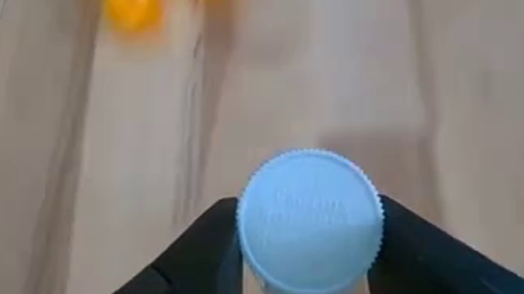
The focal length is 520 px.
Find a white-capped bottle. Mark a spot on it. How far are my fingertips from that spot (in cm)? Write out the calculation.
Where the fingertips would meet: pixel (307, 217), depth ≈ 10.9 cm
White-capped bottle: pixel (311, 222), depth ≈ 8.8 cm
Forward = object depth − fingertip depth = 8.8 − 10.9 = -2.1 cm
Right of the fingertips ≈ -0.1 cm
Down from the fingertips ≈ -0.3 cm
Distance = √(forward² + right² + down²) = √((-2.1)² + (-0.1)² + (-0.3)²) = 2.1 cm
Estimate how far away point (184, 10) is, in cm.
21.3
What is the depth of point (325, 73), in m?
0.20
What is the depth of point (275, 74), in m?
0.20
